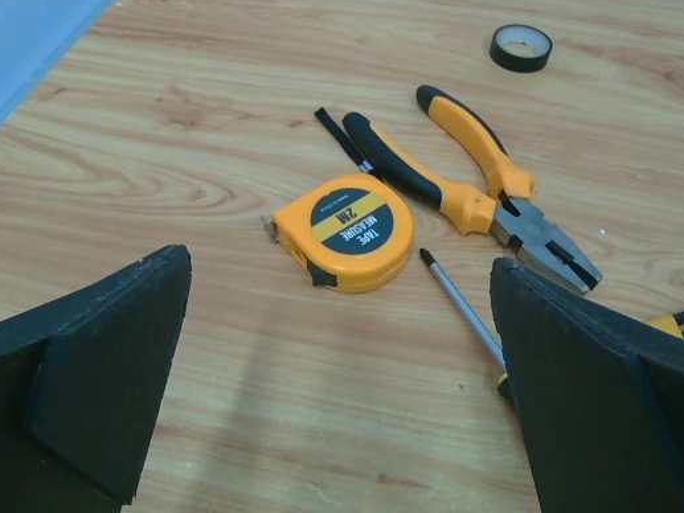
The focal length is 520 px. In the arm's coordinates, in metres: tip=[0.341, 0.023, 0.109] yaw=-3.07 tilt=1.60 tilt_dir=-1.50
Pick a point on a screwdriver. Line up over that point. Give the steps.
Screwdriver: at (453, 291)
Going straight down, the gripper lands at: (333, 391)
Gap right in the picture ≈ 0.056 m
Gap up in the picture ≈ 0.048 m
Picture right, in the arm's axes = (cos(yaw), sin(yaw)) = (cos(-3.07), sin(-3.07)) = (-0.997, -0.072)
Picture up, in the arm's axes = (-sin(yaw), cos(yaw)) = (0.072, -0.997)
Move = gap right × picture right + gap up × picture up = 0.056 × (-0.997, -0.072) + 0.048 × (0.072, -0.997) = (-0.052, -0.052) m
Target = tip + move = (0.341, 0.023) + (-0.052, -0.052) = (0.289, -0.029) m
Length of the move = √((-0.052)² + (-0.052)²) = 0.074 m
Lined up before the move (within 0.02 m)? 0.074 ≥ 0.02, so no
